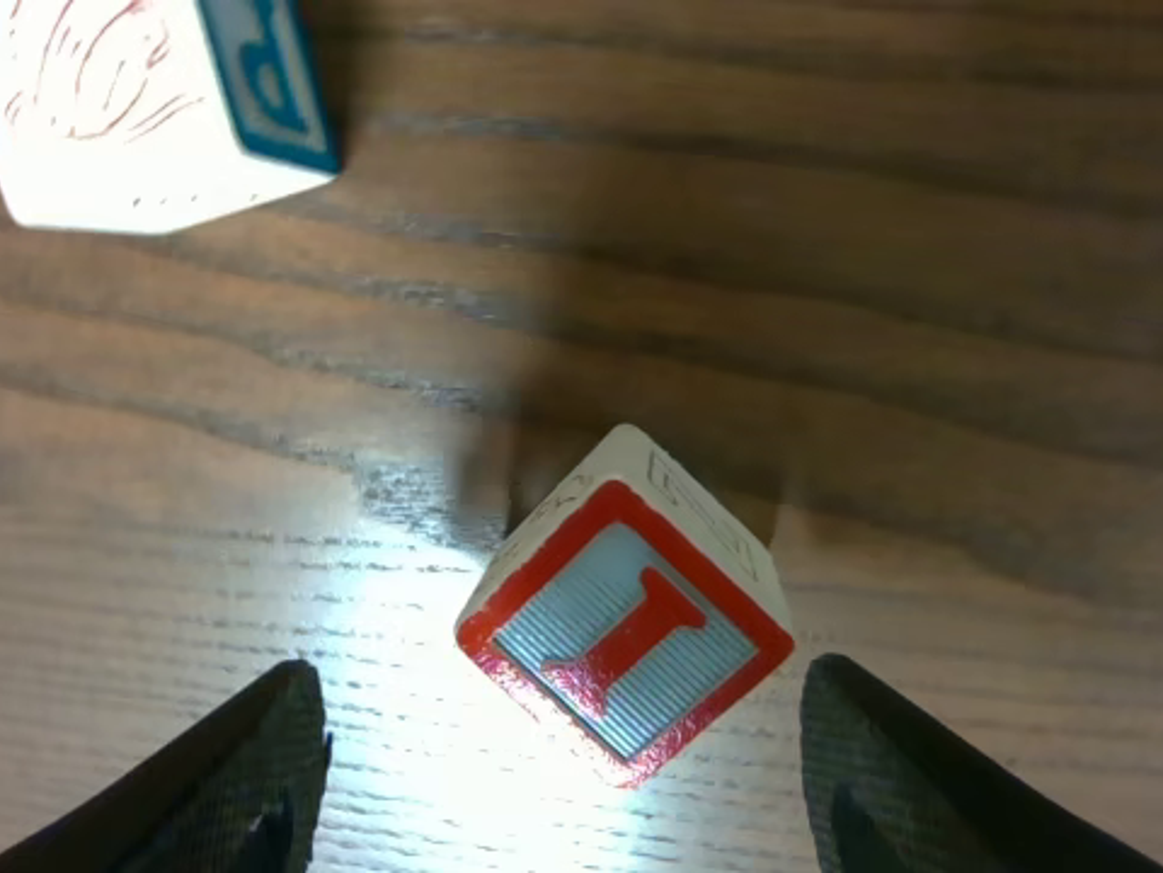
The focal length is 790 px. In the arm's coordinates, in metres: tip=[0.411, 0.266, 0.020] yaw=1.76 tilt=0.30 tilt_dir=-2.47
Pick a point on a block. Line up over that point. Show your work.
Block: at (149, 105)
Going straight down, the gripper lands at: (550, 721)
Error right in the picture ~ -0.045 m
Error up in the picture ~ 0.071 m
Picture right, in the arm's axes = (cos(yaw), sin(yaw)) = (cos(1.76), sin(1.76)) = (-0.188, 0.982)
Picture up, in the arm's axes = (-sin(yaw), cos(yaw)) = (-0.982, -0.188)
Move = error right * picture right + error up * picture up = -0.045 * (-0.188, 0.982) + 0.071 * (-0.982, -0.188) = (-0.061, -0.058) m
New position = tip + move = (0.411, 0.266) + (-0.061, -0.058) = (0.350, 0.208) m
Distance to move = sqrt((-0.061)**2 + (-0.058)**2) = 0.084 m
Already lined up (within 0.02 m)? 0.084 >= 0.02, so no
